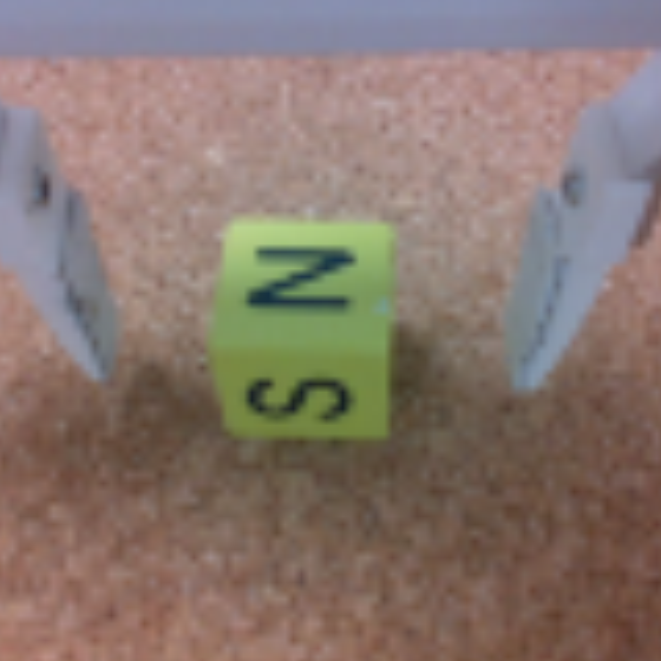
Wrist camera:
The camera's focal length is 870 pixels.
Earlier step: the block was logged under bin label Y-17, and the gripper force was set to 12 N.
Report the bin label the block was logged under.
Bin label Y-17

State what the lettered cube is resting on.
The cube is resting on a speckled brown, cork-like surface.

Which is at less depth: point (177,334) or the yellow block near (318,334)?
yellow block near (318,334)

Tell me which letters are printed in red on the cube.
The letters on the cube are not red; they are a dark color, N and S.

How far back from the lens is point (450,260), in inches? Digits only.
8.6

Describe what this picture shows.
A yellow-green cube with dark letters sits on a speckled brown surface between two pale gripper fingers.

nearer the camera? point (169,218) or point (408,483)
point (408,483)

